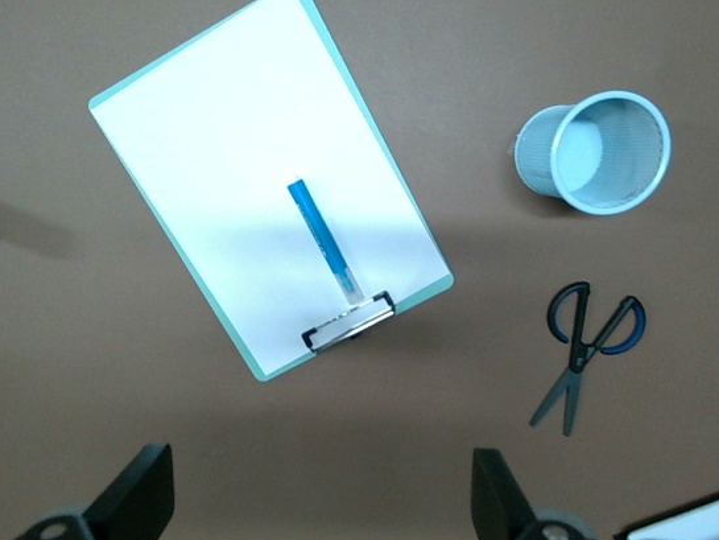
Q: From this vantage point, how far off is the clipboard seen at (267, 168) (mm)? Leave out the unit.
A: 474
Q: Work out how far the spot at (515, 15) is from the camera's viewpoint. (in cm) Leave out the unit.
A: 44.9
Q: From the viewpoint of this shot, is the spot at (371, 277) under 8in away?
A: no
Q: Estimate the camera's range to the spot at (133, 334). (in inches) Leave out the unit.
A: 20.1
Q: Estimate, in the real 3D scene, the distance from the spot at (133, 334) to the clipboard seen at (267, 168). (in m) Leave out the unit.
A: 0.215
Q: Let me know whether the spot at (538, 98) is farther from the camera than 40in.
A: no
